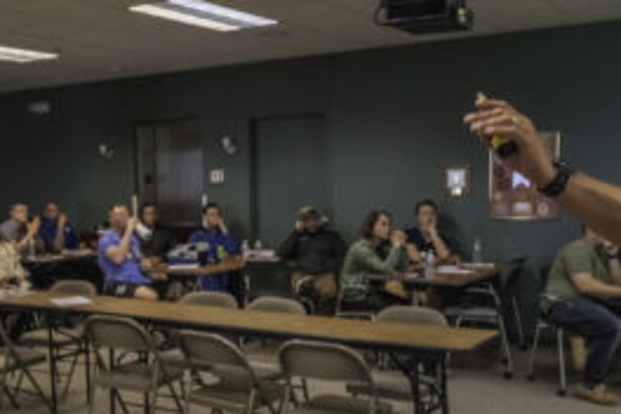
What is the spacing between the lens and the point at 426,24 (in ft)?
18.6

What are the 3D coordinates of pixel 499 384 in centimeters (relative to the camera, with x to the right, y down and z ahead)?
(148, 141, 649)

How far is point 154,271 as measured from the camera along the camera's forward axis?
791 cm

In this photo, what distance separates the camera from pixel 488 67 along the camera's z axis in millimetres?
8607

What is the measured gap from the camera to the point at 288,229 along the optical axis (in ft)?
32.5

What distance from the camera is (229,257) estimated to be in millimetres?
8846

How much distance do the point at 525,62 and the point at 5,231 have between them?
21.9ft

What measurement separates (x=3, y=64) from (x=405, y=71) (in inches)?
182

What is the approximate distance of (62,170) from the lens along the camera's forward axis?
1153 cm

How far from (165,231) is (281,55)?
263cm

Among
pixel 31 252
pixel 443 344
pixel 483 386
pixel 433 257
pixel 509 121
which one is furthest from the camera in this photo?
pixel 31 252

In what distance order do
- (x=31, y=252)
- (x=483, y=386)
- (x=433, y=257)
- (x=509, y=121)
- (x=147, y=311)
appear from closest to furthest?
(x=509, y=121)
(x=147, y=311)
(x=483, y=386)
(x=433, y=257)
(x=31, y=252)

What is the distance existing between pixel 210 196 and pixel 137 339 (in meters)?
5.93

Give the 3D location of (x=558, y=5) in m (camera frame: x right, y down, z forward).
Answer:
(2.03, -1.64, 7.27)

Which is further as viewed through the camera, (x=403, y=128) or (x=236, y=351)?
(x=403, y=128)

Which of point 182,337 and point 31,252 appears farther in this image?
point 31,252

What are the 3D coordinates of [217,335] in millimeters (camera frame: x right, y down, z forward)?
(-514, 707, 4400)

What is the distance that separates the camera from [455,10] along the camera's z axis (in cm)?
561

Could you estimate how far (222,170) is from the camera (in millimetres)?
10238

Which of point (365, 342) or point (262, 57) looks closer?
point (365, 342)

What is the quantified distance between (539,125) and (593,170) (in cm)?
69

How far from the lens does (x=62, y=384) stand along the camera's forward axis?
6.31 m

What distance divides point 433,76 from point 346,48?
996 millimetres
